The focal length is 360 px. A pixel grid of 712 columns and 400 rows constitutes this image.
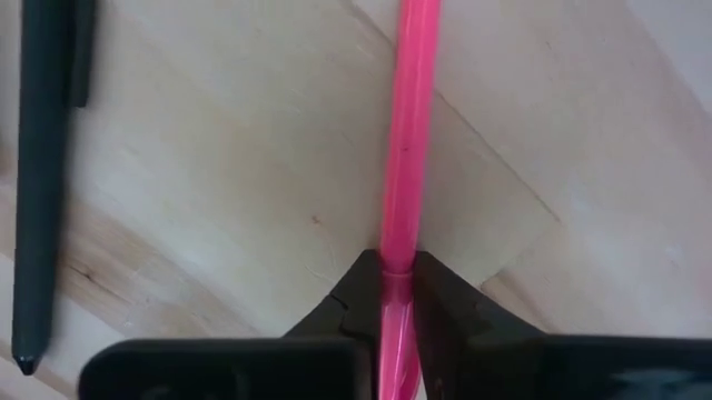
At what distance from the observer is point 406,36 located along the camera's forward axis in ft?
0.283

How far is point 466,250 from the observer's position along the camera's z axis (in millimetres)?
108

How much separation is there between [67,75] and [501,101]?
0.113 meters

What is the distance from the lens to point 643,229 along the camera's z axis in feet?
0.334

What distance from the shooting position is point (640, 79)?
0.293 ft

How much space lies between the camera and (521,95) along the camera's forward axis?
92 mm

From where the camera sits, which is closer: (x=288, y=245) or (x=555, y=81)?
(x=555, y=81)

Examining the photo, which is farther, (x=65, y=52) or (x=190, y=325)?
(x=190, y=325)

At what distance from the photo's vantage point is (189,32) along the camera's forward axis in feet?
0.304

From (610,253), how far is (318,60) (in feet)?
0.325

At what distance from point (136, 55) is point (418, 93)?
75mm

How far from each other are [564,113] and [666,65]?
0.025 meters

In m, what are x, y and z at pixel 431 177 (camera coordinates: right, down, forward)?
(0.021, -0.007, 0.101)

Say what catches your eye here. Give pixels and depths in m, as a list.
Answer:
- pink pen (403, 132): 0.091 m
- black pen (45, 167): 0.101 m

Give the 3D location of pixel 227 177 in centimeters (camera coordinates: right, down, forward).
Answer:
(-3.7, -0.7, 10.5)

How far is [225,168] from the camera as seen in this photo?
0.104 metres

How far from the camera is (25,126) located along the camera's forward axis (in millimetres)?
97
